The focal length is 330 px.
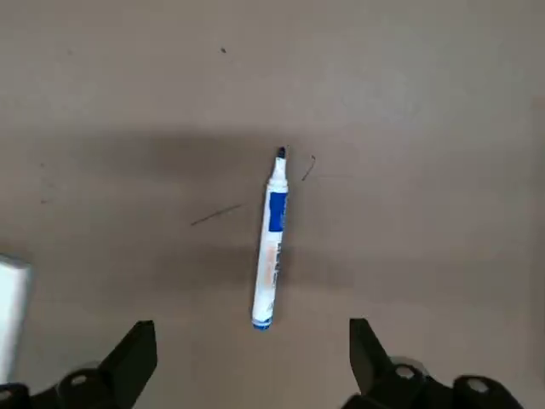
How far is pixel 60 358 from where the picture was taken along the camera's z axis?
0.278 metres

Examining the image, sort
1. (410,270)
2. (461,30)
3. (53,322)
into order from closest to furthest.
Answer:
(461,30) < (410,270) < (53,322)

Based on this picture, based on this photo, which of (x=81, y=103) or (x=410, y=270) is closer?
(x=81, y=103)

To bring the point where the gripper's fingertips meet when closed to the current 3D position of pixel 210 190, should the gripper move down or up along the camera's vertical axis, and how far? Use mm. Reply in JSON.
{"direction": "up", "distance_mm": 66}

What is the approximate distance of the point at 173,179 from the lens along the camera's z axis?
23.9 cm

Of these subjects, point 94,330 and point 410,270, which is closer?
point 410,270

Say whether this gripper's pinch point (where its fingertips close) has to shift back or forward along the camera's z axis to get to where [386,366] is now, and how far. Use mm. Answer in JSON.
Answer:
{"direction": "back", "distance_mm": 55}

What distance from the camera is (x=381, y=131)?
226 mm

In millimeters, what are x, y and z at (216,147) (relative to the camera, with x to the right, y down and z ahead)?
(-40, -41, 232)

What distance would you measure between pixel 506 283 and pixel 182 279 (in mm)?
248

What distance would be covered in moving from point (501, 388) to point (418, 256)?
16.7 centimetres

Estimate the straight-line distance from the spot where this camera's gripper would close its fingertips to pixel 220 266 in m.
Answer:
0.103

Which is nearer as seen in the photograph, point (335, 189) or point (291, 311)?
point (335, 189)

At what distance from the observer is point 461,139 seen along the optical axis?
0.740 feet

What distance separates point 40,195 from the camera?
0.245 m

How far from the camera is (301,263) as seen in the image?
251mm

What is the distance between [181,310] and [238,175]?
0.119 metres

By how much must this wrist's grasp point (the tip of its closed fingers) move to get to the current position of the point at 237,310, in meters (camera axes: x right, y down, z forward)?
(-0.020, 0.028, 0.106)

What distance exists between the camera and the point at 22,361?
0.917ft

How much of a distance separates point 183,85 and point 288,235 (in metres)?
0.128

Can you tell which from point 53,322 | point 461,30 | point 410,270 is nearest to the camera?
point 461,30

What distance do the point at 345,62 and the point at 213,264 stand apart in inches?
6.77

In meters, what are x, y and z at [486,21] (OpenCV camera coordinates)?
(0.136, -0.117, 0.208)

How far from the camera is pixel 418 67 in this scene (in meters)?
0.216

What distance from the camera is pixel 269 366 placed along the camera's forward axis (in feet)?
0.895

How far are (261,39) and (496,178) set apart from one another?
189 millimetres

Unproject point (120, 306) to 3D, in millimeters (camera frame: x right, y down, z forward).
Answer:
(-123, 81, 264)
